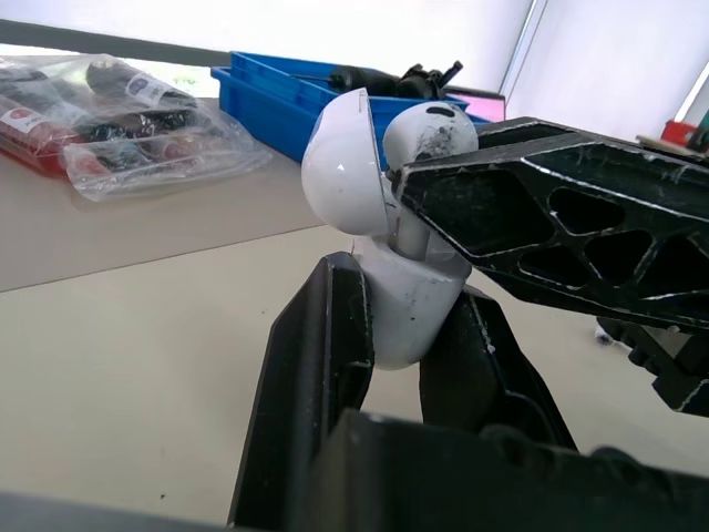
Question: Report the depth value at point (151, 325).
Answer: approximately 22.2 cm

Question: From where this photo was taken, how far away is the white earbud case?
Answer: approximately 7.5 cm

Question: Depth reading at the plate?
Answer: No plate in view, so I can't say.

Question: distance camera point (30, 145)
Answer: approximately 31.3 cm

